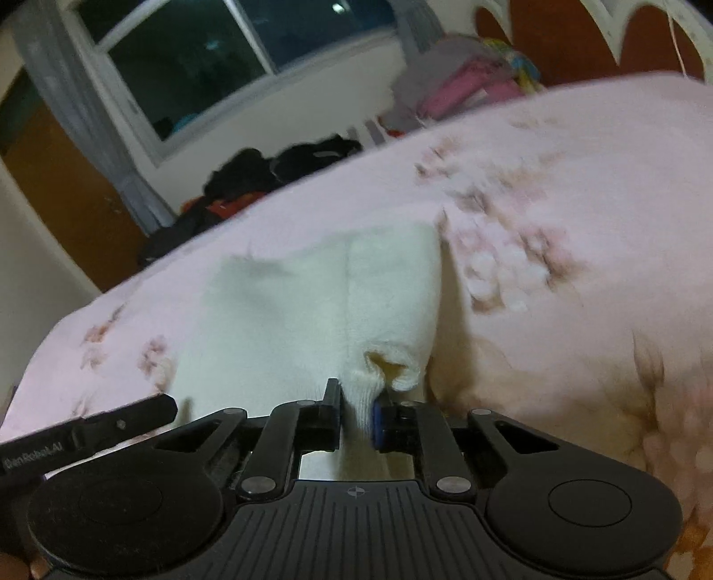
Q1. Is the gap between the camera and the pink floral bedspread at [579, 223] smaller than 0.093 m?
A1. No.

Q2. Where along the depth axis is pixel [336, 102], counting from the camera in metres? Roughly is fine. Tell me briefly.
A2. Along the camera's viewing axis, pixel [336, 102] is 1.55 m out.

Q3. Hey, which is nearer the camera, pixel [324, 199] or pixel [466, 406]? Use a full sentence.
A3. When pixel [324, 199] and pixel [466, 406] are compared by distance to the camera, the closer is pixel [466, 406].

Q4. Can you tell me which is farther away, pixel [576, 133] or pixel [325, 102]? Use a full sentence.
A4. Depth comparison of pixel [576, 133] and pixel [325, 102]: the farther is pixel [325, 102].

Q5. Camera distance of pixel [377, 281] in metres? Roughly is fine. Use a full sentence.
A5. Relative to the camera, pixel [377, 281] sits at a depth of 0.18 m.

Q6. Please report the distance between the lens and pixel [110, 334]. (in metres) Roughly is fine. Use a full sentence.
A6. Seen from the camera, pixel [110, 334] lies at a depth of 0.42 m.

